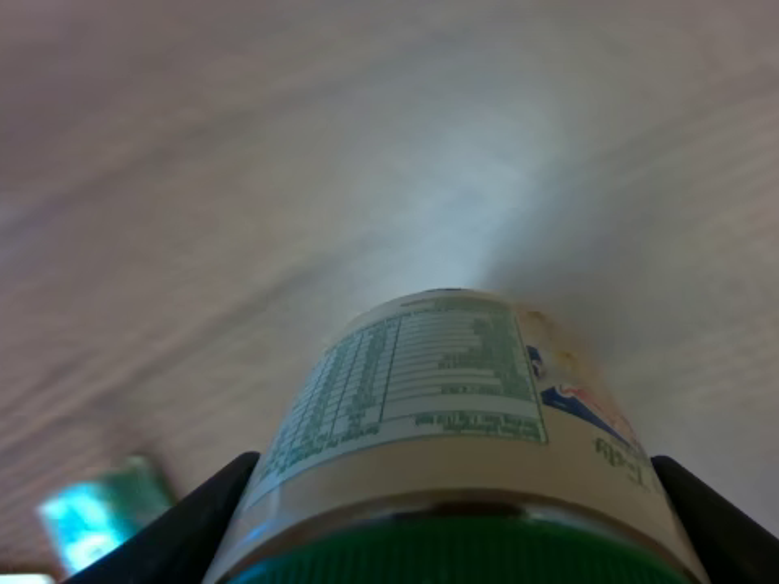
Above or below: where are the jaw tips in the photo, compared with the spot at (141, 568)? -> In the photo, the jaw tips are above the spot at (141, 568).
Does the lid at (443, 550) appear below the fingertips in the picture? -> Yes.
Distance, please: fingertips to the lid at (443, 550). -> 0.04m, roughly.
